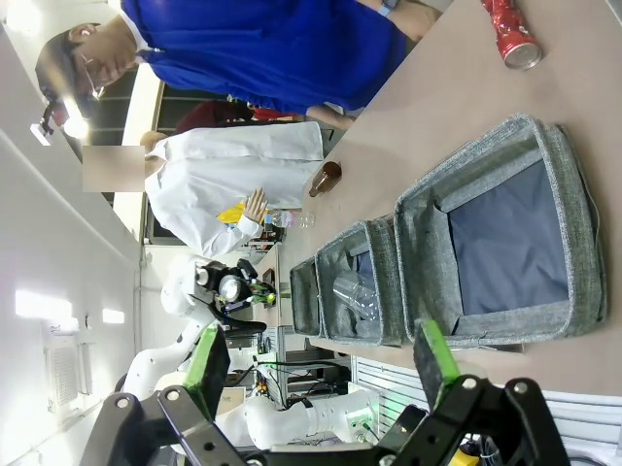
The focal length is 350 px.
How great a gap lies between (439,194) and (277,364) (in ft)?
6.666

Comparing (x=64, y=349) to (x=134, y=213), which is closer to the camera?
(x=64, y=349)

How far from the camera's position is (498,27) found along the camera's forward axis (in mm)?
331

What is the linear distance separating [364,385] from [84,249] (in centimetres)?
340.6

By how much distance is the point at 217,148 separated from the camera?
126.5 cm

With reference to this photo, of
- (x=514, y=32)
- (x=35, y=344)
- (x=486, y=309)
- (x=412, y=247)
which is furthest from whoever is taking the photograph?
(x=35, y=344)

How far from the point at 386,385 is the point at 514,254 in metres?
0.694

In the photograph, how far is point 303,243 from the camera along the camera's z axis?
4.329 ft

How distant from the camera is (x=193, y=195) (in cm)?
126.4

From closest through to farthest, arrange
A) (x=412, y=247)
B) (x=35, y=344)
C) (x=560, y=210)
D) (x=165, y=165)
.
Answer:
(x=560, y=210), (x=412, y=247), (x=165, y=165), (x=35, y=344)

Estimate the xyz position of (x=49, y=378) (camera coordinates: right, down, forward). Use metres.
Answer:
(-2.044, 1.074, 2.036)

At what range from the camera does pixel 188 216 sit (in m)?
1.294

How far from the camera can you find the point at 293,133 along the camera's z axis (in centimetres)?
136.1

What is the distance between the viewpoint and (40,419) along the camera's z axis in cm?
172.2

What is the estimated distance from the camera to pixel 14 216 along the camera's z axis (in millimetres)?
1835

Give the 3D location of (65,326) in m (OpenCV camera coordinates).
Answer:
(-2.203, 0.774, 2.539)

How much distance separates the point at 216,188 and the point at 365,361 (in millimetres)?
815

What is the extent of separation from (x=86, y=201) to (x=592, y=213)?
13.511 ft

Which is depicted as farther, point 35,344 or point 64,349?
point 64,349

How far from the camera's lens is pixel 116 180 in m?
1.158

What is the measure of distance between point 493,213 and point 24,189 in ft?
9.415

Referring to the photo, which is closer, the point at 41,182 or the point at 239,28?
the point at 239,28

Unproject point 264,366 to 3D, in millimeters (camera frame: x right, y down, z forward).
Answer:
(-325, 880, 2328)
